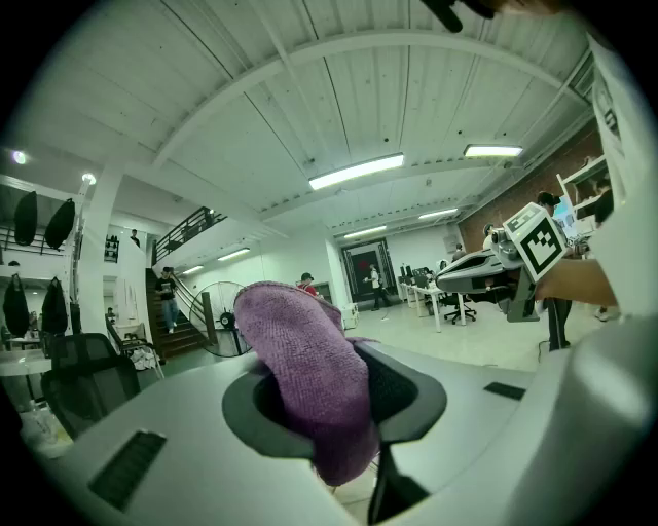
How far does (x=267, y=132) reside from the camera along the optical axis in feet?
4.255

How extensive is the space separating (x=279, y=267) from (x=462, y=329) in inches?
166.24

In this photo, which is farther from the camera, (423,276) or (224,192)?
(423,276)

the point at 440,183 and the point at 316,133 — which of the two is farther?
the point at 440,183

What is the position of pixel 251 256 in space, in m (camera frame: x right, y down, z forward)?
(-2.369, -0.273, 4.294)

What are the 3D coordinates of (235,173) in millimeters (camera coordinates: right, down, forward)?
(-1306, -1264, 1747)

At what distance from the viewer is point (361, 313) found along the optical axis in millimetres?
4910

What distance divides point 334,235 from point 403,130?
3.520 meters

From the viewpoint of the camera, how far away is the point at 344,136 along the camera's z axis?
1.562 m

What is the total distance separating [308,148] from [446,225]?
17.752 ft

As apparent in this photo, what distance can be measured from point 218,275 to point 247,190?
3.649m

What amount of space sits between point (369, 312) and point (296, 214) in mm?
3630

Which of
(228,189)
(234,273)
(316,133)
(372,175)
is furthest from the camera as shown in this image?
(234,273)

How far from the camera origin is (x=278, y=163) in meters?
1.806

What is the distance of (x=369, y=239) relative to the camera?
508.5 centimetres

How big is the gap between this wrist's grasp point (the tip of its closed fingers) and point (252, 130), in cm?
202.2

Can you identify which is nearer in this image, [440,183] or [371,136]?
[371,136]

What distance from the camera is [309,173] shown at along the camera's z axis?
2136mm

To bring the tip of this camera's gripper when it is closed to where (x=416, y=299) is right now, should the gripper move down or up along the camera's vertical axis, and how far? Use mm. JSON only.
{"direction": "down", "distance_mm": 734}

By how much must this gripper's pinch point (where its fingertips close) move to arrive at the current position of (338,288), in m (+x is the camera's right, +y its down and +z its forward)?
(0.172, 0.535, 3.891)

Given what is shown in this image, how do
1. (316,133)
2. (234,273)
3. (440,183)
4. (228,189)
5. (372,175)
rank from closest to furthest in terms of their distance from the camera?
1. (316,133)
2. (228,189)
3. (372,175)
4. (440,183)
5. (234,273)

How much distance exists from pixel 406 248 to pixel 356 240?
175.5 centimetres

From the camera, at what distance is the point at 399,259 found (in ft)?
16.486

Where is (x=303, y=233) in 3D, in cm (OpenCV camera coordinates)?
(-73.5, -83.8, 400.9)

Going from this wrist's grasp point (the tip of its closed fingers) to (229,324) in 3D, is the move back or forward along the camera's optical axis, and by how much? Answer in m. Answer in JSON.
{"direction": "forward", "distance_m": 1.256}

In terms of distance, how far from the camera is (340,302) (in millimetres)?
3870

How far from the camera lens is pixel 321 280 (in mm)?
3774
